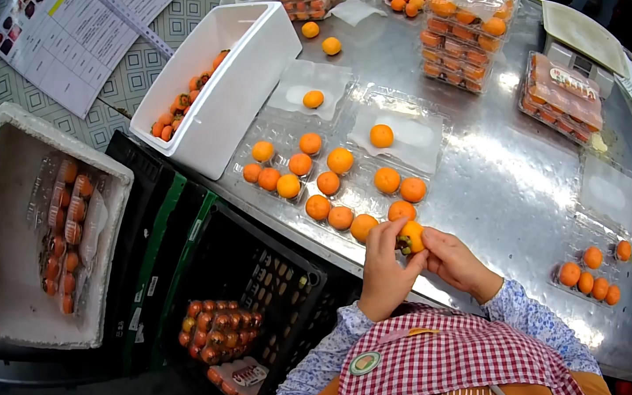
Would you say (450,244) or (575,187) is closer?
(450,244)

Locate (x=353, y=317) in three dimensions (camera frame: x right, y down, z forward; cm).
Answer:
(4.9, 16.8, 34.8)

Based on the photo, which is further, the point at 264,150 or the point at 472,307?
the point at 264,150

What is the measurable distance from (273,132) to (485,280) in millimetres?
574

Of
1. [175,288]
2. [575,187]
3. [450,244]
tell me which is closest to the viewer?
[450,244]

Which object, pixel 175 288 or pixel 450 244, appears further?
pixel 175 288

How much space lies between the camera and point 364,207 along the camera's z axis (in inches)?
21.43

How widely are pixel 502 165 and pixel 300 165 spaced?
0.450m

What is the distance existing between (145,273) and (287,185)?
1.329ft

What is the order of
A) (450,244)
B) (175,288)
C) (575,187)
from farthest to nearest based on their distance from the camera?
(175,288) → (575,187) → (450,244)

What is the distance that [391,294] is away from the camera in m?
0.340

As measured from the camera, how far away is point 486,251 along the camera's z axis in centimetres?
45.0

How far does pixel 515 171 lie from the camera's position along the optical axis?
469 mm

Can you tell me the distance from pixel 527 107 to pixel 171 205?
33.34 inches

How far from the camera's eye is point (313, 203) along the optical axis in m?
0.540

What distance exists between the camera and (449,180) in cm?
50.9

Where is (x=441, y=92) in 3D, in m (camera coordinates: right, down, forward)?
(0.305, -0.265, 0.581)

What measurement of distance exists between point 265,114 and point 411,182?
0.426 metres

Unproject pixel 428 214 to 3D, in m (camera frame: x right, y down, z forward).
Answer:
(0.223, 0.035, 0.504)

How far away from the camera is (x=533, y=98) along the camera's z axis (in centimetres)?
42.1

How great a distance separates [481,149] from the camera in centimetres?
50.6

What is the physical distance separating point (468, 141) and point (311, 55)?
51.1 centimetres

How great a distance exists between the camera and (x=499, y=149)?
494mm
